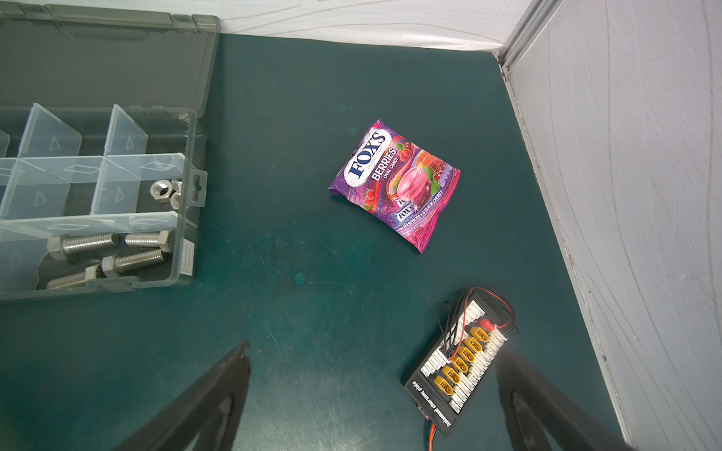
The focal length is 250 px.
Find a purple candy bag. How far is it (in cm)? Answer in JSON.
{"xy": [392, 179], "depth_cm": 34.2}
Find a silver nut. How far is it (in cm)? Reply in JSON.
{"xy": [161, 188], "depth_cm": 31.5}
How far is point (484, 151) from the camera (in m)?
0.422
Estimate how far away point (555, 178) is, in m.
0.457
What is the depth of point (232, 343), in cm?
28.1
